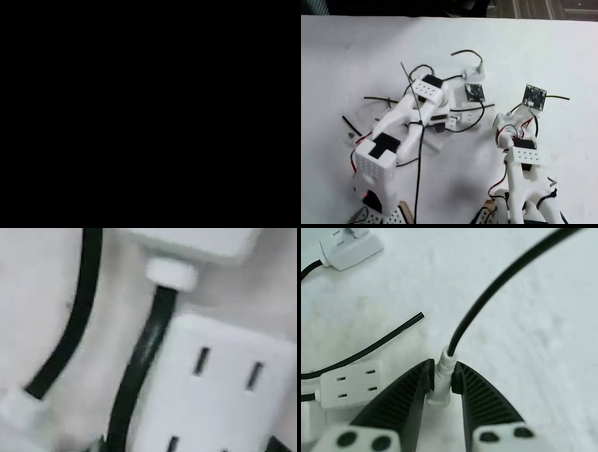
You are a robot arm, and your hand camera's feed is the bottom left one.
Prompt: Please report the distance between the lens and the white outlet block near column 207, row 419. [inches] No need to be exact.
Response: I'd estimate 4 inches.

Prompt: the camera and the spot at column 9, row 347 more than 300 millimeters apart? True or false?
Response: False.

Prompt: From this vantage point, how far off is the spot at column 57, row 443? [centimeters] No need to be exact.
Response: I'd say 13 centimeters.

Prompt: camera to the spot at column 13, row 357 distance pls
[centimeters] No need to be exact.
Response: I'd estimate 13 centimeters.

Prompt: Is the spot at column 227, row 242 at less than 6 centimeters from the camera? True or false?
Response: False.

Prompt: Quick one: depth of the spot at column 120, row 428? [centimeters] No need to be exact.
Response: Somewhere near 11 centimeters.

